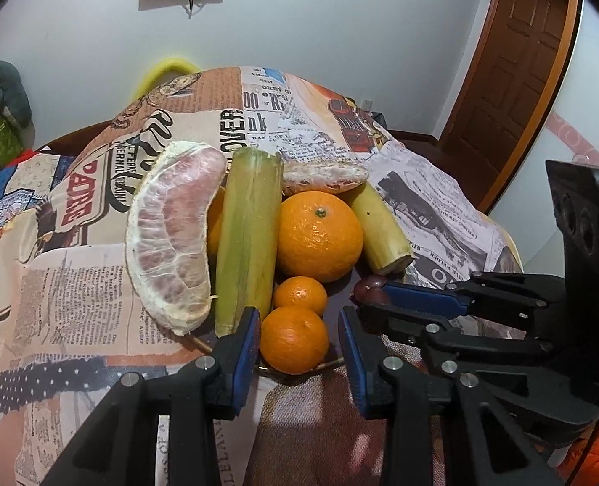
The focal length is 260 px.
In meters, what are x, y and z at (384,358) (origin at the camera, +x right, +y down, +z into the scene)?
(0.028, 0.039, 0.077)

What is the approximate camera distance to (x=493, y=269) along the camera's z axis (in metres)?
0.26

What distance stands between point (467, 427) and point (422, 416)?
0.01 m

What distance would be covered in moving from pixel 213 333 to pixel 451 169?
2281 mm

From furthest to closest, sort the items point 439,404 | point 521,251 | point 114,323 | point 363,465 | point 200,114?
point 521,251
point 200,114
point 114,323
point 363,465
point 439,404

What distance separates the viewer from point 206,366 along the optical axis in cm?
7.3

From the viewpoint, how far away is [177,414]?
52 mm

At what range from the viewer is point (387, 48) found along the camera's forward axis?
126.1cm

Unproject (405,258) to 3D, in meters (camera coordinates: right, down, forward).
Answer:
(0.075, 0.011, 0.172)

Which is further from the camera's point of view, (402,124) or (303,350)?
(402,124)

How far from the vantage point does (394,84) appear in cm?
151.0

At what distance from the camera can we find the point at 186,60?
3.181 ft

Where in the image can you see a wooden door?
(523, 69)

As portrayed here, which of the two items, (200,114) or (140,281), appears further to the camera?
(200,114)

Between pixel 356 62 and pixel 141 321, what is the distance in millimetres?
1725

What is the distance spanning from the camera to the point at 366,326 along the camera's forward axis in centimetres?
14.1

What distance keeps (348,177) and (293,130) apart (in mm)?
282

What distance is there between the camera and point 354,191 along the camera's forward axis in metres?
0.20
